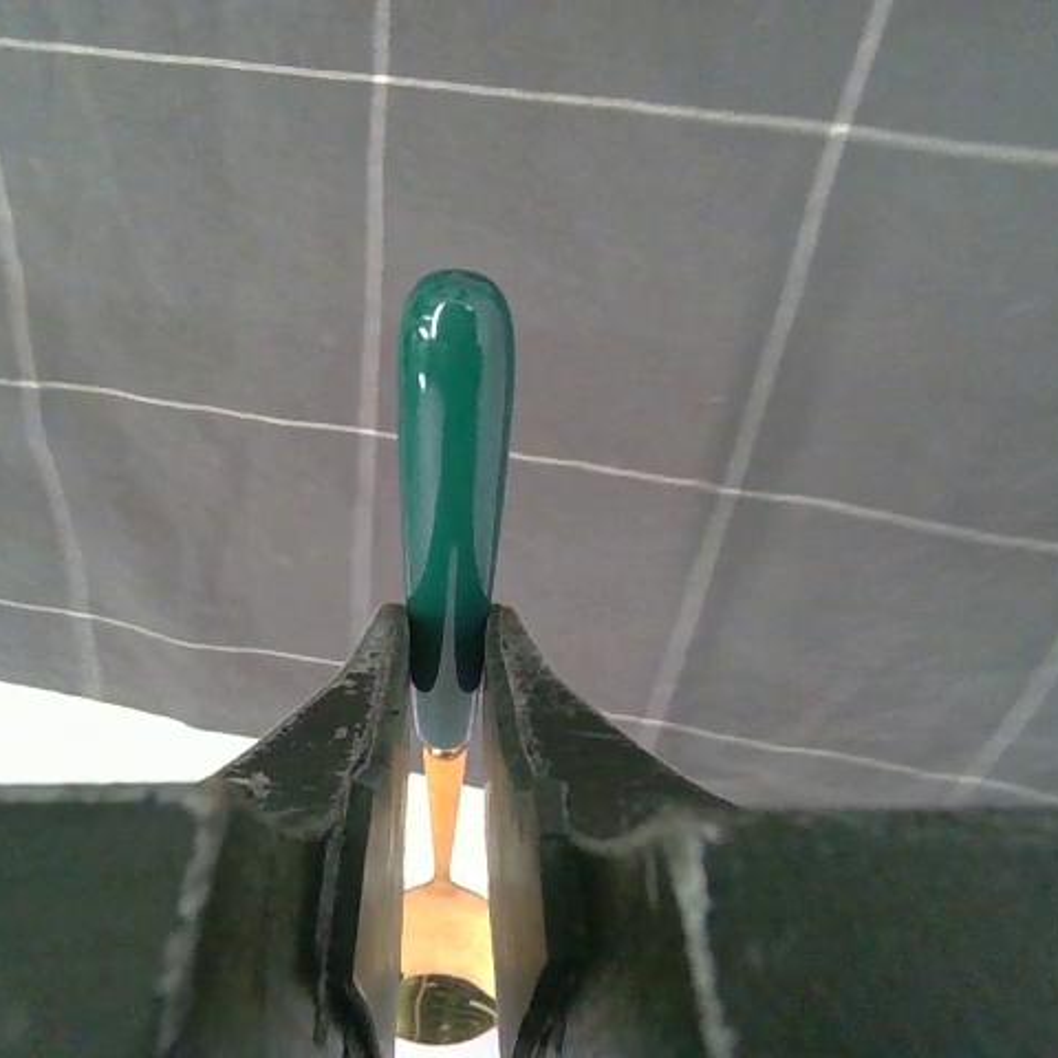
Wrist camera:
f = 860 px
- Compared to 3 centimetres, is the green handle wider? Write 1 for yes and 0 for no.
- 0
